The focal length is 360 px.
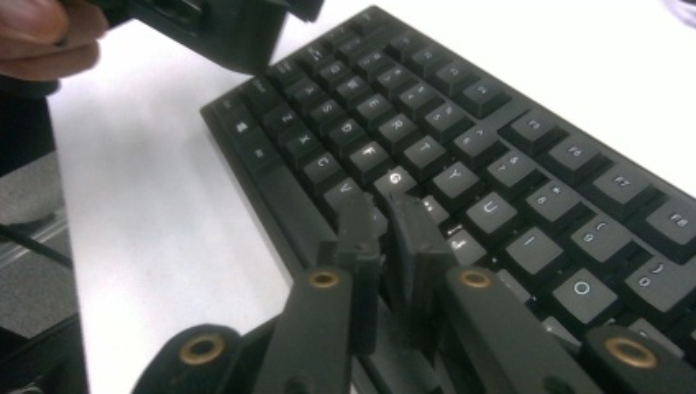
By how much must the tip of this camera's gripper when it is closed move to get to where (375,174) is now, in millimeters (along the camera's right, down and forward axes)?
(3, -16, 40)

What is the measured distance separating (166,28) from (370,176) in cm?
8.9

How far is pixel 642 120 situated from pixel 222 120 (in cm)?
20.6

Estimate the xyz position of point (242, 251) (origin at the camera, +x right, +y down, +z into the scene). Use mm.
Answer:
(-49, 26, 167)

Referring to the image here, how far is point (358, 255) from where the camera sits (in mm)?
73

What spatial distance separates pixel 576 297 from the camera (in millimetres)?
108

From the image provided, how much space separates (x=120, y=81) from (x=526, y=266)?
0.300 metres

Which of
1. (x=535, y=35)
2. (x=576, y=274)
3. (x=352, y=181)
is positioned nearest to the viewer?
(x=576, y=274)

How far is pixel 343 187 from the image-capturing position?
0.492ft

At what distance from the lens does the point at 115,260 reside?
0.179 m

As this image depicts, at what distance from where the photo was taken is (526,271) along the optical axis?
0.115 metres

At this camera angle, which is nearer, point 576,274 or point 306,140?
point 576,274

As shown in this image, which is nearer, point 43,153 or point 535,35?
point 535,35

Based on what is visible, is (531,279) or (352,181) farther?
(352,181)

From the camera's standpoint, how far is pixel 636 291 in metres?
0.105

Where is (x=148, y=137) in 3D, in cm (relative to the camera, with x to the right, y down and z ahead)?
(-12.7, -3.8, 22.7)

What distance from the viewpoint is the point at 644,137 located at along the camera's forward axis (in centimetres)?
15.8

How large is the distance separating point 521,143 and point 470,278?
97 mm

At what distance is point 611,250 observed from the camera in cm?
11.2

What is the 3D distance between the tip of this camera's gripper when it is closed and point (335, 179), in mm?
46

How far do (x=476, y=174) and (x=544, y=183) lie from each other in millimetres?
24

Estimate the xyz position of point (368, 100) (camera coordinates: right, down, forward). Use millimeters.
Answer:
(10, -47, 174)

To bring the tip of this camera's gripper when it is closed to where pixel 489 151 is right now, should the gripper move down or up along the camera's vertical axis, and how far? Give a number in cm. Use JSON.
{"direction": "up", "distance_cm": 2.5}

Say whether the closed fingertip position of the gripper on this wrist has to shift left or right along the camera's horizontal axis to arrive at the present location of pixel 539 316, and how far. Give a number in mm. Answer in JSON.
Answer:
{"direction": "right", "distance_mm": 51}

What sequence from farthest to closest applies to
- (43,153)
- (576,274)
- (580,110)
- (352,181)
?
(43,153), (580,110), (352,181), (576,274)

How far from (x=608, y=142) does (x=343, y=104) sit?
0.123m

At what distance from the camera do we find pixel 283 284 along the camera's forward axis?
0.153 meters
